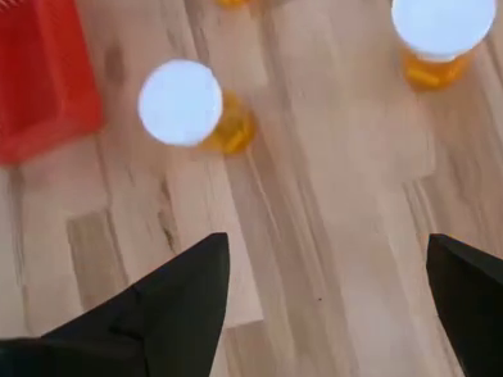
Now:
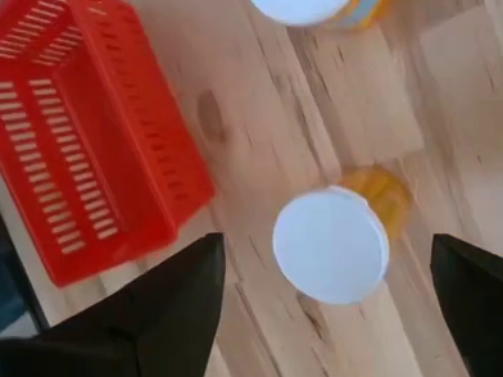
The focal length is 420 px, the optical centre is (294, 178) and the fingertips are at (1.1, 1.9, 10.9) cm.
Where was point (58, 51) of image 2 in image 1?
out of view
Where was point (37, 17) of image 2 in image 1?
out of view
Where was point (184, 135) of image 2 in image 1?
[88, 73]
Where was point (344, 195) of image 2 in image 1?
[195, 63]
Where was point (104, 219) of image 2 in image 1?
out of view
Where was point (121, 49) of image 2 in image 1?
out of view
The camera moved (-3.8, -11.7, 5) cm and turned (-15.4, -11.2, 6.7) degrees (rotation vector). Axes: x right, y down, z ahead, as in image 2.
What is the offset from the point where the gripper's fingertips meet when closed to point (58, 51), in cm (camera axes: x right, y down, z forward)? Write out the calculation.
Match in image 1: out of view, so can't triangulate
Depth by eye: about 26.6 cm
Right of the camera: about -15.1 cm
Down from the camera: about -8.1 cm
From the fingertips = (right, down, depth) - fingertips = (-15.1, -8.1, 26.6) - (1.1, 1.9, 10.9) = (-16.2, -10.0, 15.7) cm
Between the fingers? no
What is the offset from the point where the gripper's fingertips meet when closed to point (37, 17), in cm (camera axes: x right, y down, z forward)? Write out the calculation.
Match in image 1: out of view, so can't triangulate
Depth by eye: about 22.7 cm
Right of the camera: about -14.1 cm
Down from the camera: about -8.8 cm
From the fingertips = (right, down, depth) - fingertips = (-14.1, -8.8, 22.7) - (1.1, 1.9, 10.9) = (-15.2, -10.7, 11.8) cm
Between the fingers? no
